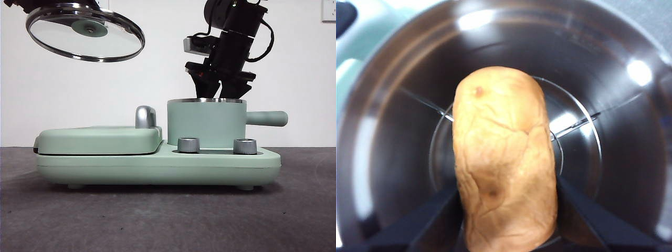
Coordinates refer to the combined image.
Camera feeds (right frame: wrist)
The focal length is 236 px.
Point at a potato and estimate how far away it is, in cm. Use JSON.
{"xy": [503, 157], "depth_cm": 9.5}
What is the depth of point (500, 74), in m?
0.110
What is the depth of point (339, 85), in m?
0.152
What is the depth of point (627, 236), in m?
0.070
